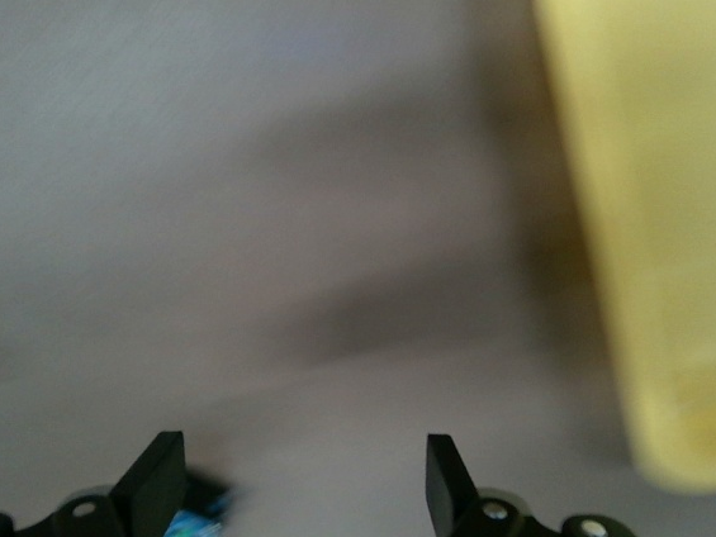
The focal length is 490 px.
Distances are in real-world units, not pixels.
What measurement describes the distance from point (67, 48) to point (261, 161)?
8.4 cm

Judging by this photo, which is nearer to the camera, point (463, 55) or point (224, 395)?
point (463, 55)

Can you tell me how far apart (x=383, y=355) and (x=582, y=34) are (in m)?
0.157

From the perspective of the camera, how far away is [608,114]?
0.649ft

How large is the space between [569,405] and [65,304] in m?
0.250

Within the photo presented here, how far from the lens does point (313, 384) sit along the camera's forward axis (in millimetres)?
241

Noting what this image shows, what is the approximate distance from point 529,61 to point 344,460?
8.16 inches

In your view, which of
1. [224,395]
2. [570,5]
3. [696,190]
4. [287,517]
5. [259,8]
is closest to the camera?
[570,5]

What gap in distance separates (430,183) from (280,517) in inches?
7.91

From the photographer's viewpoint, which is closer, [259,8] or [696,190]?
[259,8]

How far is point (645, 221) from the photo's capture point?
0.214 meters

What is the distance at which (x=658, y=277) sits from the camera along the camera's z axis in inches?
8.81

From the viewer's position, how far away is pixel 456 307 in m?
0.229

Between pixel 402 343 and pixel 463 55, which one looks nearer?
pixel 463 55

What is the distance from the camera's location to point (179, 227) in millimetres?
210

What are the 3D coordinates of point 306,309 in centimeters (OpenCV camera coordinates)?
(-2.4, 1.9, 22.7)

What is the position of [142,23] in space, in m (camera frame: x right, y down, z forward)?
(-0.081, -0.093, 0.183)

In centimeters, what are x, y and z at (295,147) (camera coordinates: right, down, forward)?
(-2.6, -5.0, 20.1)

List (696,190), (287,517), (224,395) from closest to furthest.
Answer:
(696,190) < (224,395) < (287,517)

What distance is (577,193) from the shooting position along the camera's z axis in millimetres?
211

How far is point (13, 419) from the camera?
0.793 feet

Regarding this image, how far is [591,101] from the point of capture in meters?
0.168

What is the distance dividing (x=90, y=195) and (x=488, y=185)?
0.553 ft
